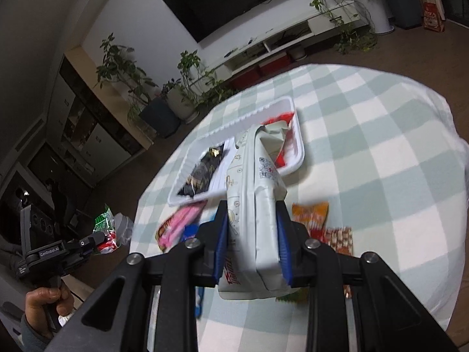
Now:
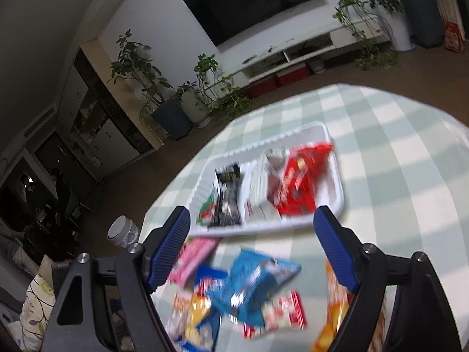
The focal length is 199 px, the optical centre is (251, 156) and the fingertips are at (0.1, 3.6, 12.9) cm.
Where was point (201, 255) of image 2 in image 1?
[187, 220]
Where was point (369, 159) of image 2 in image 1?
[330, 122]
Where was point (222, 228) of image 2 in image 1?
[204, 193]
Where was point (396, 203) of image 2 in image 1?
[356, 155]
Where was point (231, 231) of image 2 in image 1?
[211, 193]
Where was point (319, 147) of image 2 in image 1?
[283, 115]
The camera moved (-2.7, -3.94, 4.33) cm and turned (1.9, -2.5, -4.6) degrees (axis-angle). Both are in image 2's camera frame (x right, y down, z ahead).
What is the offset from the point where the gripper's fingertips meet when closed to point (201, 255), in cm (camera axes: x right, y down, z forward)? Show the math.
In image 1: (187, 220)
Lens distortion: too large to triangulate
Depth by eye ~ 26.2 cm
Right of the camera ~ -7.4 cm
Down from the camera ~ 14.7 cm
Offset = (right, down, depth) - fingertips = (-7.4, 14.7, 26.2) - (0.1, 3.6, 12.9) = (-7.5, 11.1, 13.3) cm
Between the fingers? no
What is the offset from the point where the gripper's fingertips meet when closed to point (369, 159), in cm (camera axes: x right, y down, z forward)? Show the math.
In image 1: (330, 122)
Lens distortion: too large to triangulate
Depth by eye ~ 26.0 cm
Right of the camera ~ 17.7 cm
Down from the camera ~ 0.5 cm
Offset = (right, down, depth) - fingertips = (17.7, 0.5, 26.0) - (0.1, 3.6, 12.9) = (17.6, -3.1, 13.1) cm
Between the fingers? no
